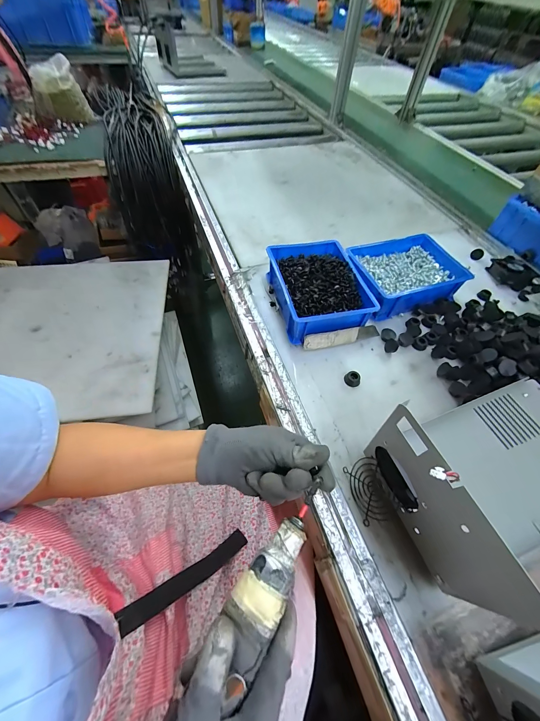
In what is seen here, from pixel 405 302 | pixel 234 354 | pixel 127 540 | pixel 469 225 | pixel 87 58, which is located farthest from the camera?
pixel 87 58

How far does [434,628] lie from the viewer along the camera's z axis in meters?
0.28

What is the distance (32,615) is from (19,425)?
0.481 ft

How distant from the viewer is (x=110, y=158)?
827 mm

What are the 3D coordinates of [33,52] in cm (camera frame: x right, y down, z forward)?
(-126.7, -164.9, 149.6)

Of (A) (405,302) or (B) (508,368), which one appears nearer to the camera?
(B) (508,368)

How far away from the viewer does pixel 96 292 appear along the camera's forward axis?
87.4cm

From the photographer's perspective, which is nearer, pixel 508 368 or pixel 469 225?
pixel 508 368

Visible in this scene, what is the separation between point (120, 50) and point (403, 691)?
2300 millimetres

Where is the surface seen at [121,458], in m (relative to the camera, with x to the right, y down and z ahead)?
(-0.158, 0.104, 0.297)

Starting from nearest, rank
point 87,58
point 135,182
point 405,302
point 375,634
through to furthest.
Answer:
point 375,634, point 405,302, point 135,182, point 87,58

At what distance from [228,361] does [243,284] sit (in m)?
0.80

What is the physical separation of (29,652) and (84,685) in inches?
2.05

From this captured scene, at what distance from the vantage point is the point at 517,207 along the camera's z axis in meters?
0.62

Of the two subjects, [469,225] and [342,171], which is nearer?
[469,225]

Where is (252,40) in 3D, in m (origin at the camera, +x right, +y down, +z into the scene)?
(-0.120, -2.173, 1.897)

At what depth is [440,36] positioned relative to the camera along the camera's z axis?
973 mm

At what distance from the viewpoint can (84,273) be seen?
914 mm

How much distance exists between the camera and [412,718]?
9.49 inches

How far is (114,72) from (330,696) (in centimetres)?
274.8

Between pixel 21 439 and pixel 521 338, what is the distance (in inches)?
24.98

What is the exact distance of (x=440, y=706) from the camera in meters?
0.25

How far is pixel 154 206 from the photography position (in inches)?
41.21
